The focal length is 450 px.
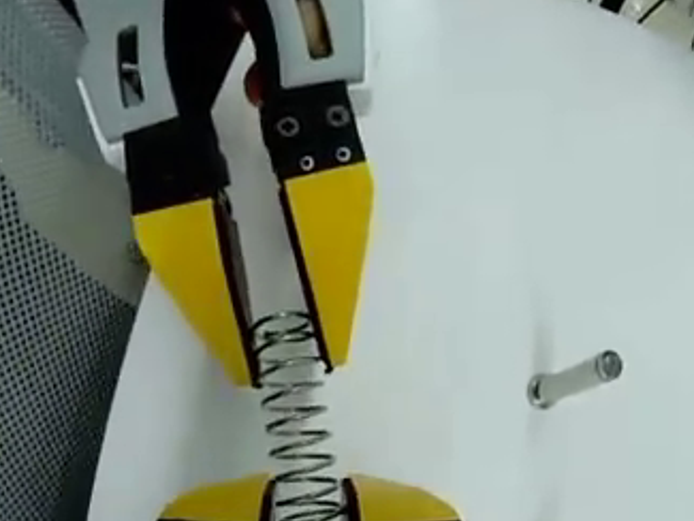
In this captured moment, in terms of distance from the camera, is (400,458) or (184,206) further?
(400,458)

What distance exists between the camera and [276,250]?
0.714 feet

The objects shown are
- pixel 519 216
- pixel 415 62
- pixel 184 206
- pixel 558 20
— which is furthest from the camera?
pixel 558 20

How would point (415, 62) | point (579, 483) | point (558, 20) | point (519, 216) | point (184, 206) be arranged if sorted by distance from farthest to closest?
point (558, 20), point (415, 62), point (519, 216), point (579, 483), point (184, 206)

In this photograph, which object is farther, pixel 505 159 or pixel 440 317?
pixel 505 159

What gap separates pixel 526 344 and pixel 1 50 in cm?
27.4

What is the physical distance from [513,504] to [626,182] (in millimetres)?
214

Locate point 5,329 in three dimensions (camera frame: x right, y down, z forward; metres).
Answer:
(-0.147, 0.029, 0.153)

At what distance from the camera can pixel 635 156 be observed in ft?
0.891

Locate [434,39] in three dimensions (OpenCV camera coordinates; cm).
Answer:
(6.8, -16.3, 30.3)

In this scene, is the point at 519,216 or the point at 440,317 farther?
the point at 519,216

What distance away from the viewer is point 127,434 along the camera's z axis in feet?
0.566

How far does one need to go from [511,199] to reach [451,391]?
0.374 ft

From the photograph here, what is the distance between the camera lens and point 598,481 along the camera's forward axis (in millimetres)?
176

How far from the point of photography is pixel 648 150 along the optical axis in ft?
0.909

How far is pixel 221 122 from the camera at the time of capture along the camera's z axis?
25.4 centimetres

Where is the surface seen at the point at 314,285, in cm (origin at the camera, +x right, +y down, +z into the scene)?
(-0.8, 0.6, 10.9)

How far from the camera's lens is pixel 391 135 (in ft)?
0.839

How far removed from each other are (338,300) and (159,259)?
0.154 feet

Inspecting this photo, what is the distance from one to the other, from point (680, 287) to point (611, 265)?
0.059 meters

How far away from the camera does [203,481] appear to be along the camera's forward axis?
0.547 feet

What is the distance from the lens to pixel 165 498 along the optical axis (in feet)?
0.530

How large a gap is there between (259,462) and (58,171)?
16.2cm
